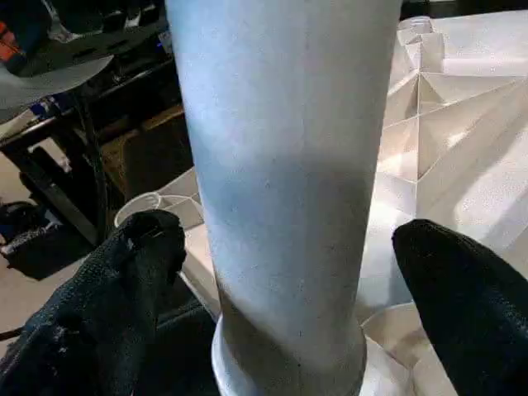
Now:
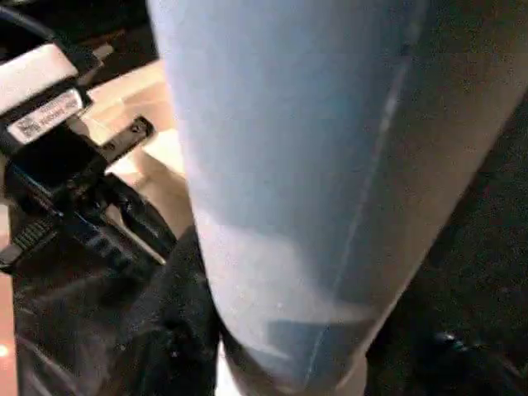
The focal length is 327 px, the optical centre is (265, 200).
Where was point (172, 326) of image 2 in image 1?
on the gripper
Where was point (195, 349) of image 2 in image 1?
on the gripper
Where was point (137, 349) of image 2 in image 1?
on the gripper
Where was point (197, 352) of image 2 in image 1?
on the gripper
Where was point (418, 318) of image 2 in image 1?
on the gripper
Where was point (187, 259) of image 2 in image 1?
on the gripper
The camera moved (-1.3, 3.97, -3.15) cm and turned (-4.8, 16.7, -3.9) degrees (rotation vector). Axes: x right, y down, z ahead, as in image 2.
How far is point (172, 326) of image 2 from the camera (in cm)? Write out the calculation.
In image 1: it moves with the camera, so can't triangulate
Estimated depth ≈ 6.6 cm
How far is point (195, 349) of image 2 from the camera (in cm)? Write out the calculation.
In image 1: it moves with the camera, so can't triangulate
Estimated depth ≈ 6.7 cm
